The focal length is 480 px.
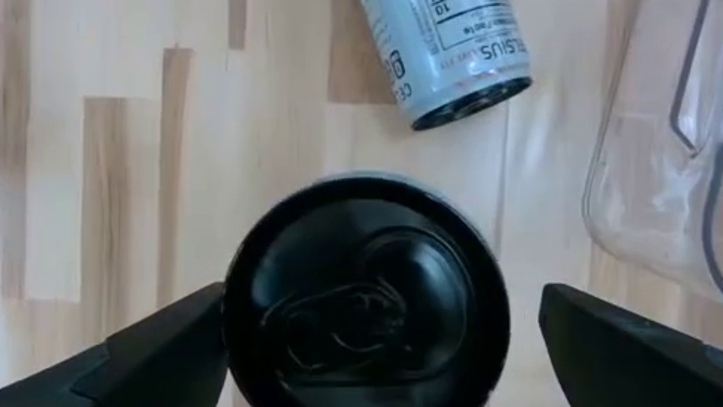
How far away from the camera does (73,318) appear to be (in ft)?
0.830

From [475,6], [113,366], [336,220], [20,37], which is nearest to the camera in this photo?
[113,366]

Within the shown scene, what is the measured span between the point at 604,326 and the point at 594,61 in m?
0.192

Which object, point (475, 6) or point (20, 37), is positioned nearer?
point (475, 6)

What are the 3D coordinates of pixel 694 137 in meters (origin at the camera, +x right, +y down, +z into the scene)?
(0.158, -0.031, 0.236)

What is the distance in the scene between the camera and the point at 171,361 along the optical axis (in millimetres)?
73

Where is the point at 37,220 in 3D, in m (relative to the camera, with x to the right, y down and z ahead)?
(-0.178, 0.009, 0.255)

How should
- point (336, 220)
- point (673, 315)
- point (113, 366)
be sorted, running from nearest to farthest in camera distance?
point (113, 366) < point (336, 220) < point (673, 315)

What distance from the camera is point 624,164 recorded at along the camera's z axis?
0.780 feet

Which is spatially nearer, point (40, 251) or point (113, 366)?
point (113, 366)

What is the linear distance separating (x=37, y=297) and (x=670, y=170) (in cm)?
33.4

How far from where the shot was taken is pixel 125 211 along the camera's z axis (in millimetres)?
252

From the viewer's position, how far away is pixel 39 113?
0.255 m

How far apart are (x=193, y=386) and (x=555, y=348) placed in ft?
0.235

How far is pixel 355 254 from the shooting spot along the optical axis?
9.1 centimetres

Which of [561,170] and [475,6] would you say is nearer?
[475,6]

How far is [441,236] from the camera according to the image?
3.57 inches

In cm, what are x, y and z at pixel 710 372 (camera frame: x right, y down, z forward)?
(4.8, 2.3, 6.7)

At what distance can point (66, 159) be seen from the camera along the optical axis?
25.4cm

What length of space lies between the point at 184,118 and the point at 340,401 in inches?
7.88

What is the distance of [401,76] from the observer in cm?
20.1

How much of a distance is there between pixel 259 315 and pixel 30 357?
9.40 inches

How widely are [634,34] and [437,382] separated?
0.721 ft
